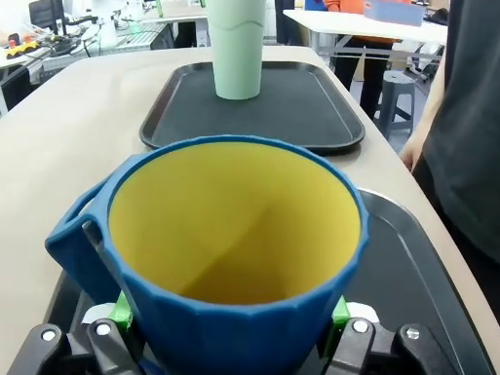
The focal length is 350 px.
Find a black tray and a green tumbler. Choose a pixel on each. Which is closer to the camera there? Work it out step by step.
Black tray: pixel (300, 109), depth ≈ 46.4 cm
Green tumbler: pixel (235, 10), depth ≈ 41.7 cm
Depths: 41.7 < 46.4
Closer to the camera: green tumbler
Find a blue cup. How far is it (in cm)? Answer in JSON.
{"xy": [230, 239], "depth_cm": 14.9}
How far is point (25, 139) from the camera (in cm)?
44.1
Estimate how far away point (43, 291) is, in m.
0.226
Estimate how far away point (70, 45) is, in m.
1.640
